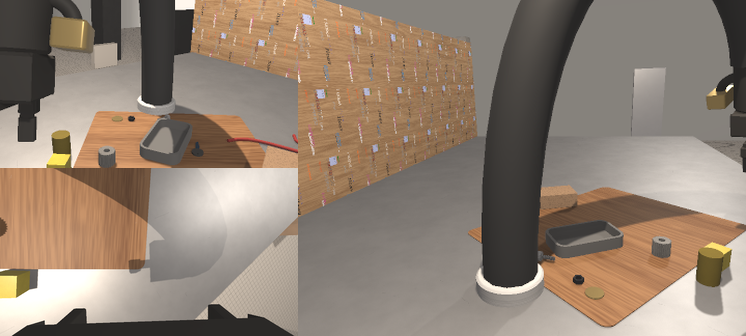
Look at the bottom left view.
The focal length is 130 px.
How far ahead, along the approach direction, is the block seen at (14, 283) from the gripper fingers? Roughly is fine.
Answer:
approx. 6cm
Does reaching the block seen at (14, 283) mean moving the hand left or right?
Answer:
left
